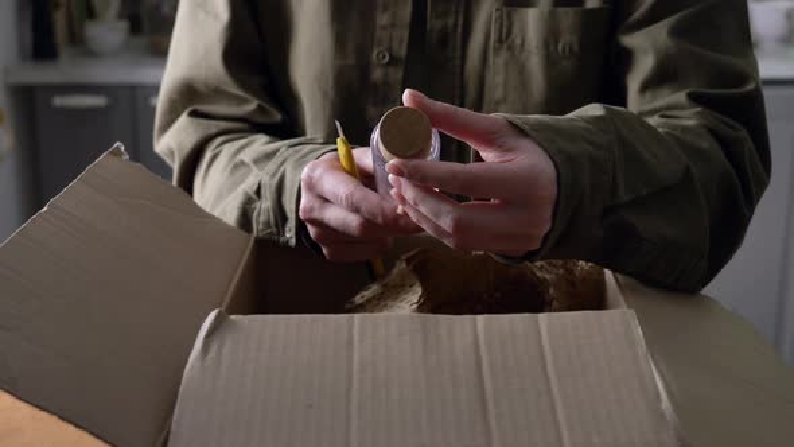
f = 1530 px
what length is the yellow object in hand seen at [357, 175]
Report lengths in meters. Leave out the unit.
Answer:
0.14
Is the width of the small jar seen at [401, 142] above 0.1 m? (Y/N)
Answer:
N
